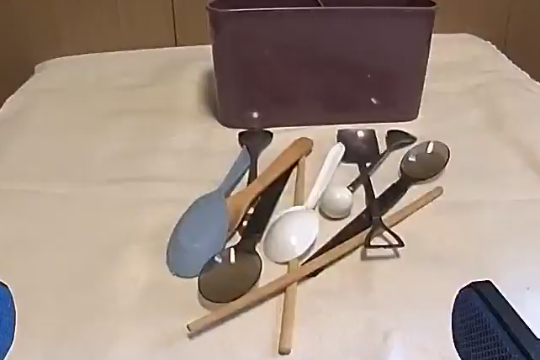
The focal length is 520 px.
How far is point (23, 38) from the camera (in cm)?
60.8
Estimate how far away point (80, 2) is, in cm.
59.2
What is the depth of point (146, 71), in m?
0.553
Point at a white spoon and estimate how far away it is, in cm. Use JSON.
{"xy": [293, 232], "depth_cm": 30.4}
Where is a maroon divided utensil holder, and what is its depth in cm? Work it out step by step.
Pixel: (302, 54)
Edge pixels: (213, 57), (429, 48)
Size in pixels = √((429 − 213)² + (57 − 48)²) = 216 px
Real size ≈ 17.9 cm
Depth = focal length × real size ÷ size in pixels = 520 × 17.9 ÷ 216 = 43.1 cm
